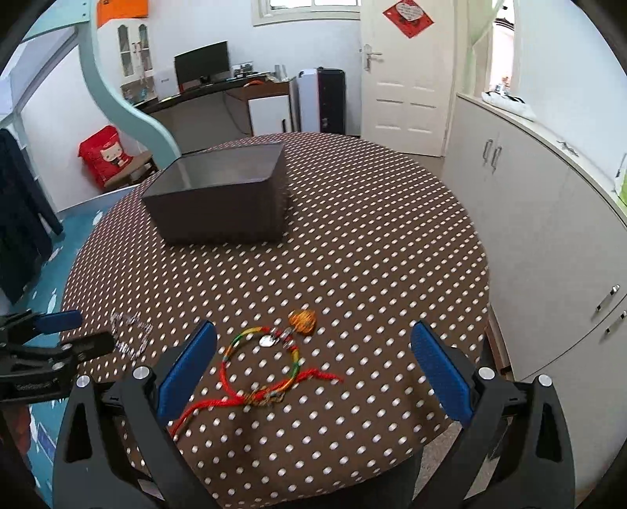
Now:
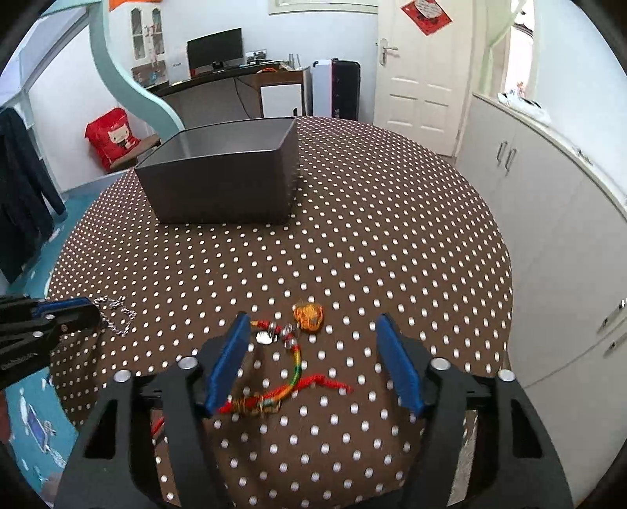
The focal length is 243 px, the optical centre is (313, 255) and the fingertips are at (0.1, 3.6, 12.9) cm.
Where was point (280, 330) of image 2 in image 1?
[279, 334]
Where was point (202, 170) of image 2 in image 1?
[202, 199]
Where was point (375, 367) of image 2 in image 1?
[361, 360]
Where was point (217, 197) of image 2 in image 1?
[217, 222]
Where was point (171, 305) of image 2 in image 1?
[184, 318]
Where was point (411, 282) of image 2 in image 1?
[391, 287]
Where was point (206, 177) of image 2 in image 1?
[206, 205]
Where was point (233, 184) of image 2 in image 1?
[231, 210]
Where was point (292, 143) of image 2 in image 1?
[281, 169]
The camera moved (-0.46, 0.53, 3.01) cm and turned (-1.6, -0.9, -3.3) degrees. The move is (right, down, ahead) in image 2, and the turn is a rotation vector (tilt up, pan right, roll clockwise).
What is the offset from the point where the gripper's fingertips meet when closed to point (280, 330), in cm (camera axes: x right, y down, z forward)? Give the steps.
Same point in image 1: (279, 334)
Lens distortion: small
Without the rotation = (279, 334) rotated by (1.6, 0.9, 3.3) degrees = (279, 324)
Disparity in y = 324 - 330 = -6 px, too small to triangulate
Depth: about 15.0 cm
Right of the camera: about -2.1 cm
Down from the camera: about 4.8 cm
From the fingertips = (right, down, depth) - fingertips = (-2.1, 4.8, 15.0) - (0.1, 3.6, 12.9) = (-2.2, 1.2, 2.1) cm
Between the fingers? no
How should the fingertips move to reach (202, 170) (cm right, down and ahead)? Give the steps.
Same point in image 1: (202, 199)
Lens distortion: too large to triangulate
Depth: about 17.0 cm
Right of the camera: about -8.8 cm
Down from the camera: about -6.8 cm
From the fingertips = (right, down, depth) - fingertips = (-8.8, -6.8, 17.0) - (0.1, 3.6, 12.9) = (-8.9, -10.4, 4.1) cm
Between the fingers? no
